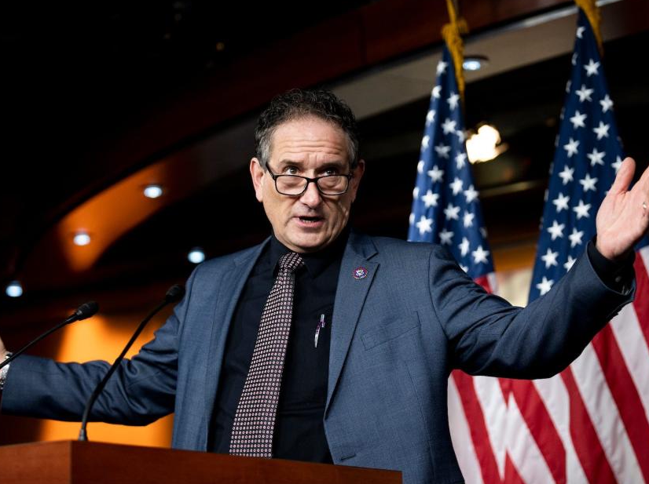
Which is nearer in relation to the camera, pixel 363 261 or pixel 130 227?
pixel 363 261

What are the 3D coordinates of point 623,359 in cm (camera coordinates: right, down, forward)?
(100, 40, 332)

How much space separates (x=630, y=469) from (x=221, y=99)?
2.63 meters

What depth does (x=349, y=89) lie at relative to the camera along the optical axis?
4.49 meters

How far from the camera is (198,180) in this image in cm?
571

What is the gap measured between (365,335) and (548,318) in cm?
39

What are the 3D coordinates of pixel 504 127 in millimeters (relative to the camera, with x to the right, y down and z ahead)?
(992, -631, 5423)

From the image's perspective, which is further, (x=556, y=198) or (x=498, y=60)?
(x=498, y=60)

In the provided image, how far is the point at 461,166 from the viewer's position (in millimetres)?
3755

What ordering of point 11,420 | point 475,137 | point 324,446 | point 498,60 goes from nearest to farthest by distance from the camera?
1. point 324,446
2. point 498,60
3. point 475,137
4. point 11,420

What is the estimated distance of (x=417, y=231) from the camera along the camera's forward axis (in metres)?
3.71

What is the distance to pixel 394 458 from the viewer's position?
189 centimetres

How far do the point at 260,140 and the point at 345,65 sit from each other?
2.09 meters

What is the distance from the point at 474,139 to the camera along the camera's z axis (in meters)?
5.35

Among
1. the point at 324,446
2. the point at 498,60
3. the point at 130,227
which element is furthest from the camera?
the point at 130,227

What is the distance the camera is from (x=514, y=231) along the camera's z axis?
587cm

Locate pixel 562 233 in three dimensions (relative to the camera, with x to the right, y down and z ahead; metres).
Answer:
(0.85, -0.03, 3.52)

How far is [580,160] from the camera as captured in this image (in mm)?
3558

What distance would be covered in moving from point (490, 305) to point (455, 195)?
5.95ft

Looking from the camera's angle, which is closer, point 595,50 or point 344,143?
point 344,143

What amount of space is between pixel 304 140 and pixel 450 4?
180 cm

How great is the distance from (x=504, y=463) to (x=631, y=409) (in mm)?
483

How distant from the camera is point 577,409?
3.36m
